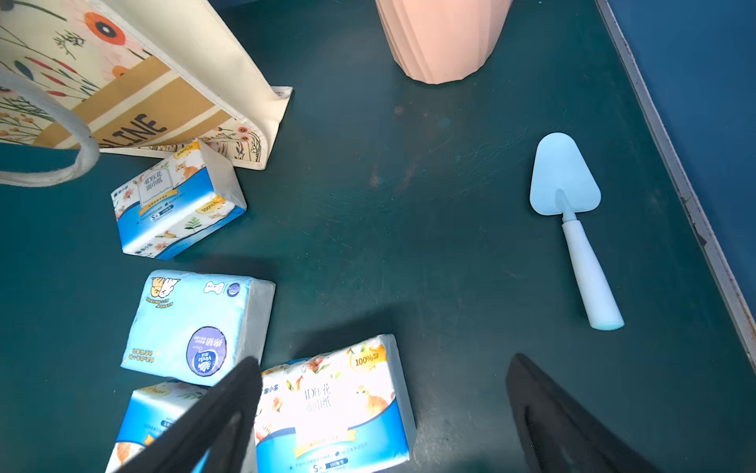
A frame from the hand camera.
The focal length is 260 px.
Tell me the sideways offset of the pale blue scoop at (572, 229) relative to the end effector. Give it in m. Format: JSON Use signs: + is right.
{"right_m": 0.211}
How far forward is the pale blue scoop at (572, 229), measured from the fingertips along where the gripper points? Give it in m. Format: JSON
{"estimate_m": 0.196}
